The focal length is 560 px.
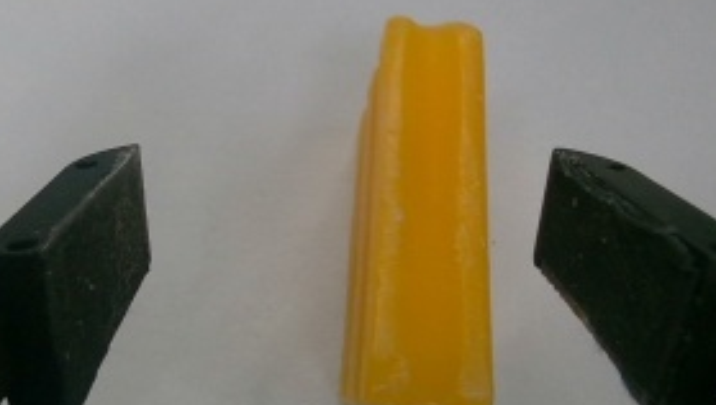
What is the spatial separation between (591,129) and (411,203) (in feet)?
0.42

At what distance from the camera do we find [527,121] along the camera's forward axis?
23.9cm

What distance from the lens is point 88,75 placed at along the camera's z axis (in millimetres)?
225

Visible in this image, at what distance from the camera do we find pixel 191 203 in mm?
210

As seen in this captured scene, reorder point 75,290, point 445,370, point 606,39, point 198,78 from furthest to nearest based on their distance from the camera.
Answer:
1. point 606,39
2. point 198,78
3. point 445,370
4. point 75,290

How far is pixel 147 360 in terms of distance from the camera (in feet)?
0.62

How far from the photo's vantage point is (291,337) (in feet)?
0.65

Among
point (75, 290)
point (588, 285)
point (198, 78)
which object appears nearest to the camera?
point (75, 290)

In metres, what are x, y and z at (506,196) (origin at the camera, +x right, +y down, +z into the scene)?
(0.058, -0.003, 0.226)

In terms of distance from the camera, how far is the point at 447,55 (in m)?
0.17

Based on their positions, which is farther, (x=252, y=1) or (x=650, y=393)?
(x=252, y=1)

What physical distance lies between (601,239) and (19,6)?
0.835 feet

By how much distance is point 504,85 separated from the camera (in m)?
0.24

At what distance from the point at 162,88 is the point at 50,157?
0.05m

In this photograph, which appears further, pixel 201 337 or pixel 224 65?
pixel 224 65

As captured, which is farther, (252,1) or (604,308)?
(252,1)

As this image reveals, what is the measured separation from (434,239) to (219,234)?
3.75 inches

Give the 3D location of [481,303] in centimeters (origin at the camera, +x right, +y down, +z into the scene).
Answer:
(3.0, 2.5, 14.0)

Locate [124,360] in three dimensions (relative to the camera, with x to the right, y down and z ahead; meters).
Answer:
(-0.081, 0.055, 0.187)

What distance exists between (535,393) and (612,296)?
12.3 centimetres

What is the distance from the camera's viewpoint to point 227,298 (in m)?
0.20

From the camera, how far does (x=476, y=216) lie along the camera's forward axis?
0.485 feet

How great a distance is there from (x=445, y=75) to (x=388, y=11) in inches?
4.06
